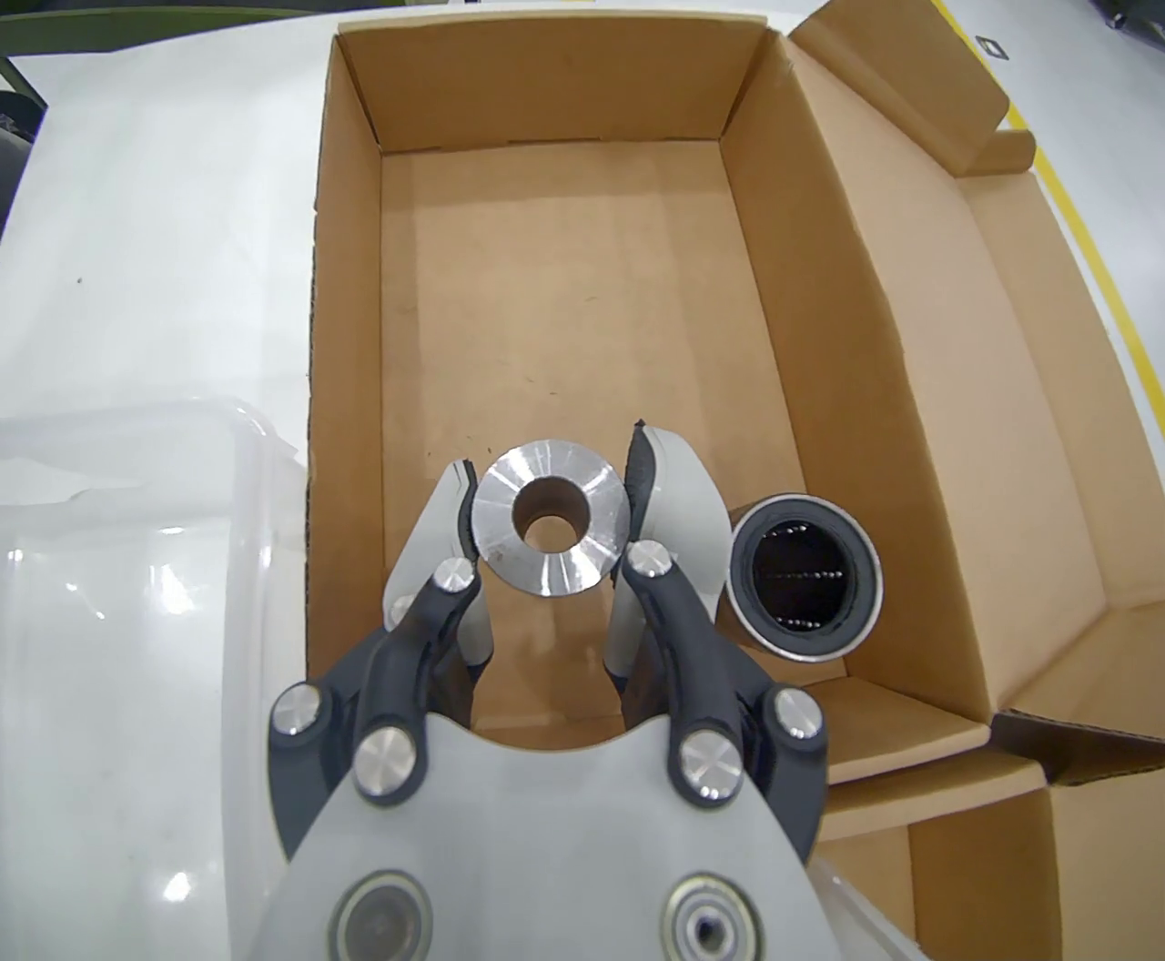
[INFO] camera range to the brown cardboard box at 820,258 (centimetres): 19.1
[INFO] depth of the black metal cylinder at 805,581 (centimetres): 14.7
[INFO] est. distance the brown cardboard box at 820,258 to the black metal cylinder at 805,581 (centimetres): 14.4
